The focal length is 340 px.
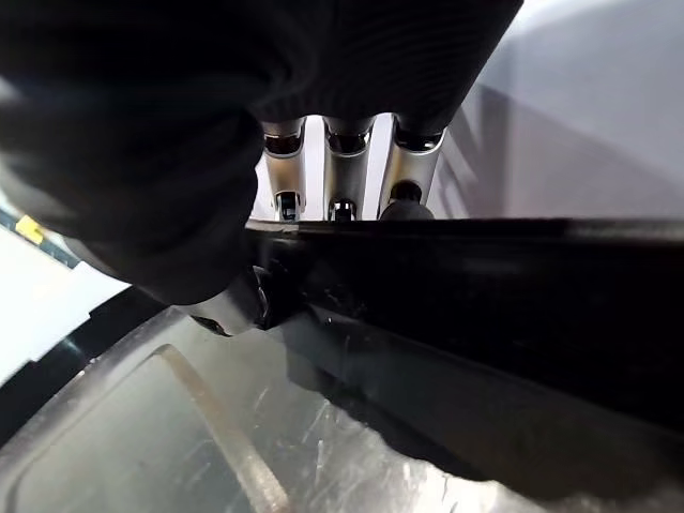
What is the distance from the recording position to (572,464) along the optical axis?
2.84 inches

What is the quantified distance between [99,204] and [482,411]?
0.308 ft

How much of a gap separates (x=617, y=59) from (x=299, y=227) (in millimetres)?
100

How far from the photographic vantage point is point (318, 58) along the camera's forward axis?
0.063 metres

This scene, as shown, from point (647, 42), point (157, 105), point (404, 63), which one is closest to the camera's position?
point (157, 105)

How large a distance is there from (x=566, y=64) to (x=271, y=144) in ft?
0.312

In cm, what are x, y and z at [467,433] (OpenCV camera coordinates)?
(3.3, 4.7, 9.0)

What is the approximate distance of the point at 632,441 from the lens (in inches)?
2.46

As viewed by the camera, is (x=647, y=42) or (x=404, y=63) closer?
(x=404, y=63)

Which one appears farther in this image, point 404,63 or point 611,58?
point 611,58

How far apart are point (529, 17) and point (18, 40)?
0.418 ft

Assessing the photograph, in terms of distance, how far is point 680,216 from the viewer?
0.325 ft

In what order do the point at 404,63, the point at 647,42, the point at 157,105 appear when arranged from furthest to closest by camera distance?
1. the point at 647,42
2. the point at 404,63
3. the point at 157,105

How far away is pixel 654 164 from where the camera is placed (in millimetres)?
100

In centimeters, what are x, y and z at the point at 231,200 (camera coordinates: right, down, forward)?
(-2.1, -1.1, 6.5)

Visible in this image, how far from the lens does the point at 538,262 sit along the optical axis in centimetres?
6.3

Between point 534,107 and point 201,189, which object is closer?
point 201,189

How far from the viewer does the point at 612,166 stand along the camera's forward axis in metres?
0.107

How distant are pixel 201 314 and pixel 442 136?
0.300 ft

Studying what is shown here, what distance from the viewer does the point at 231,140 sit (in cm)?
5.7

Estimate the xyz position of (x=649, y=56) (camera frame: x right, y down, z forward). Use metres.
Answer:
(0.081, -0.053, 0.094)

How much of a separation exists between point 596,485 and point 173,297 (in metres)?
0.099

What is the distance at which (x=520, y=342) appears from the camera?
70 mm
